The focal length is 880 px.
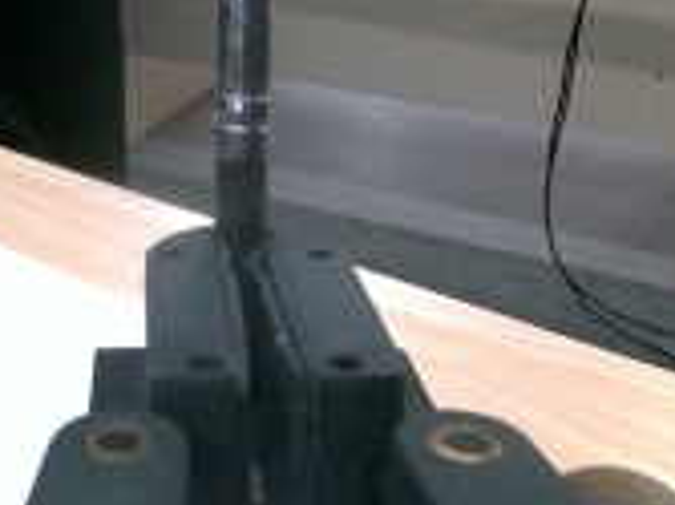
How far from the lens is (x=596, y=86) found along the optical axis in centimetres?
137.8

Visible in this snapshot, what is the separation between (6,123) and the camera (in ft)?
4.90

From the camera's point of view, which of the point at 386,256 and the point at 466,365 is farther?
the point at 386,256

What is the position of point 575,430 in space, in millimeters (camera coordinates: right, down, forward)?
(87, 67, 353)

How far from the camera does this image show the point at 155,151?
1946 mm

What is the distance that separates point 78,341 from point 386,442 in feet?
1.00

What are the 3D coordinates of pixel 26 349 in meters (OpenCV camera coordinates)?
(-0.132, 0.041, 0.356)

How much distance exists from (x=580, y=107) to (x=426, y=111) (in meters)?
0.27

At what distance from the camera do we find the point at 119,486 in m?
0.06

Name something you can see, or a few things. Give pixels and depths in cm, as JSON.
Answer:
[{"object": "upright comb", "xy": [248, 10], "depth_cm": 10.4}]

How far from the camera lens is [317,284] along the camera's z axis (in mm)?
96

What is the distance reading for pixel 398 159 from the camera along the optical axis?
170.2 centimetres

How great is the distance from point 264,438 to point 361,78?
59.02 inches

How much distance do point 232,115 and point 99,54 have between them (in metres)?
1.31

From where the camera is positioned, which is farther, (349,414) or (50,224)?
(50,224)

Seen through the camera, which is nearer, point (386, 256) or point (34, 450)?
point (34, 450)

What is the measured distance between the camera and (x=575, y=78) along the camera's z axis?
138.4 cm

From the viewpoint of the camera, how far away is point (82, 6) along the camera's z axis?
50.72 inches
